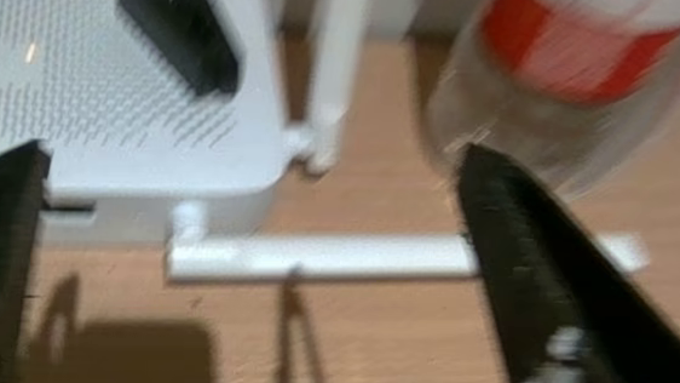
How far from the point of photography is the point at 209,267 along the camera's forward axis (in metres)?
0.25

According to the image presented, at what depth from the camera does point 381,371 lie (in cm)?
25.8

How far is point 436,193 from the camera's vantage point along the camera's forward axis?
12.07 inches

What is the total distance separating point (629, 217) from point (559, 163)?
0.05m

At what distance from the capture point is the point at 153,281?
0.26 m

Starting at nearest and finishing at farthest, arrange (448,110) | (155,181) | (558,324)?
1. (558,324)
2. (155,181)
3. (448,110)

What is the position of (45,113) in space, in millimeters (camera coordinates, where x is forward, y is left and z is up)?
(249, 99, 26)

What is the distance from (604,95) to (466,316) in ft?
0.27

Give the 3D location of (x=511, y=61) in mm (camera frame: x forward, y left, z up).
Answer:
(273, -54, 43)

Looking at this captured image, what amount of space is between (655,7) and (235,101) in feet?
0.42

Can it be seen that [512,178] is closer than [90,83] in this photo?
Yes

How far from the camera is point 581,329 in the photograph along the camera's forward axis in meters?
0.09

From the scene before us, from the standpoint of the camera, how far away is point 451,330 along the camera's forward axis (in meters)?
0.27

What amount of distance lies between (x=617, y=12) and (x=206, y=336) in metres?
0.16

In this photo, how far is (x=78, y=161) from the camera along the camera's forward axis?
242 millimetres

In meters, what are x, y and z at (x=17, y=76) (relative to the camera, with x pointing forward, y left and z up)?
(0.256, 0.112, 0.040)

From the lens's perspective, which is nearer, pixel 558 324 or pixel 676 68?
pixel 558 324

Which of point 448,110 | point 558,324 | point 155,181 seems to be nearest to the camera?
point 558,324

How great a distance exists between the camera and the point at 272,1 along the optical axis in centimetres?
34.2

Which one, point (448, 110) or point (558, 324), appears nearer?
point (558, 324)

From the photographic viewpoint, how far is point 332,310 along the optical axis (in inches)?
10.54

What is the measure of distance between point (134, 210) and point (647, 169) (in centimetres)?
20.8

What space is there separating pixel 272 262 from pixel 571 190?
0.403 ft
